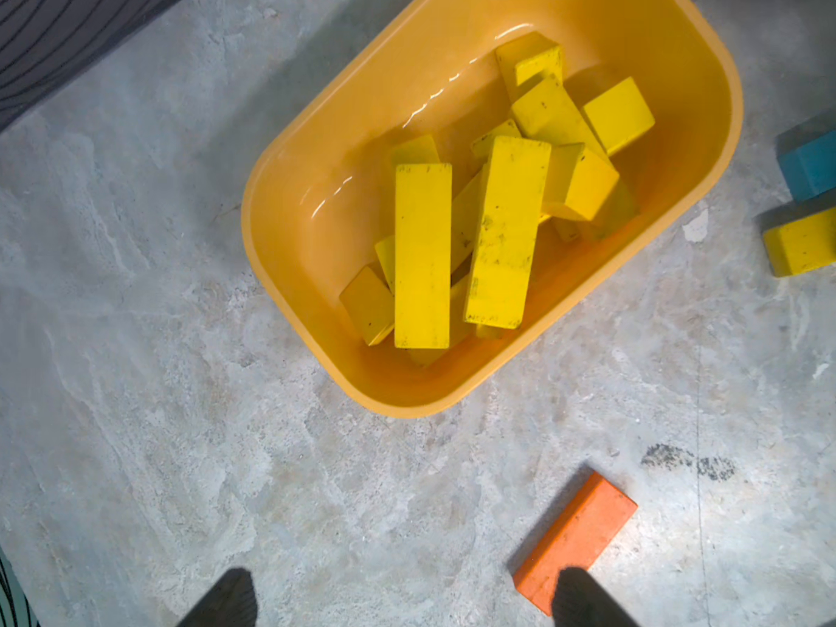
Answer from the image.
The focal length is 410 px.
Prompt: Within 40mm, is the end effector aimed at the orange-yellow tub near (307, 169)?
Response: No

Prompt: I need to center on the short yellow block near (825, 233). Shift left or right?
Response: Right

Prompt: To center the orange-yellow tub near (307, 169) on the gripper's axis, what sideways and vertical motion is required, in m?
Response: Left: 0.057m, up: 0.066m

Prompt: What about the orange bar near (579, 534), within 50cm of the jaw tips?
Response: Yes

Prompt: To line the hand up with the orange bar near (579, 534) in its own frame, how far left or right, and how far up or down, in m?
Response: Right: 0.111m, down: 0.127m

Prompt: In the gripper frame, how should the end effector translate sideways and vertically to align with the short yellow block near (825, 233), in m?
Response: Right: 0.249m, up: 0.036m

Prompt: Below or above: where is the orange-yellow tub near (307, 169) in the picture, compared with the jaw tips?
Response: Above

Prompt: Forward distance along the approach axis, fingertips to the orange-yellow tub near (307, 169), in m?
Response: Approximately 0.203m

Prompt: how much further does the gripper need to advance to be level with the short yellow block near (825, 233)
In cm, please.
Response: Approximately 18.1cm

